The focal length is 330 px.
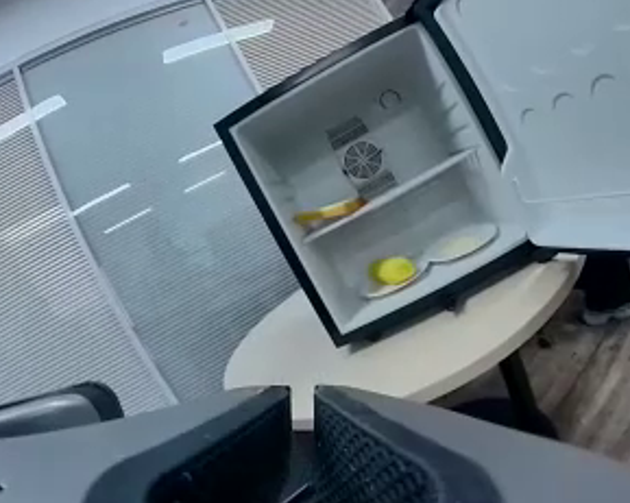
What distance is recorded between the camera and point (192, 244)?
4.812 ft

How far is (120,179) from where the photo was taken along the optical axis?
4.504 feet

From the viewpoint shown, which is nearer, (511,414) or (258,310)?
(511,414)

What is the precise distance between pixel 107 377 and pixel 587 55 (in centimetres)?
179.6

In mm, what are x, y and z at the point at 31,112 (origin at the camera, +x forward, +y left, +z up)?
(1232, 1405, 677)

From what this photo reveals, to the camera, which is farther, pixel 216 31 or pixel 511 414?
pixel 216 31

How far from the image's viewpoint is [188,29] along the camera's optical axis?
150.2 cm

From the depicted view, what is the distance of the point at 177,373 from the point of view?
141.1 centimetres

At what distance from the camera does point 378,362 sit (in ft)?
1.721

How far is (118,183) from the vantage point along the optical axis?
4.491ft

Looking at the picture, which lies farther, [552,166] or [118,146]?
[118,146]

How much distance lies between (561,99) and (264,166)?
19.10 inches

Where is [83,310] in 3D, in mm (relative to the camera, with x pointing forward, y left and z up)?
(1291, 1036, -278)

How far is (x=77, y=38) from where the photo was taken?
1283 millimetres

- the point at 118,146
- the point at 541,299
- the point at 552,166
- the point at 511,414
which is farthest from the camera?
the point at 118,146

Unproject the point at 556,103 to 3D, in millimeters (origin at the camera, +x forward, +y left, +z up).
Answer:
(329, -297, 176)

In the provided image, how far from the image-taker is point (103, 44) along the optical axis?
135.4 cm

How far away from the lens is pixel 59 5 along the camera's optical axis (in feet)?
4.143

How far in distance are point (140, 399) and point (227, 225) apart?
3.009ft

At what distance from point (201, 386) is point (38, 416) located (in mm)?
1550

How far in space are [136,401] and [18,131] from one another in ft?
4.700

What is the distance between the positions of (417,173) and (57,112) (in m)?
1.677

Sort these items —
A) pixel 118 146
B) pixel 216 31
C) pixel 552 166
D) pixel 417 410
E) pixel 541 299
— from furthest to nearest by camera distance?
pixel 216 31 → pixel 118 146 → pixel 541 299 → pixel 552 166 → pixel 417 410
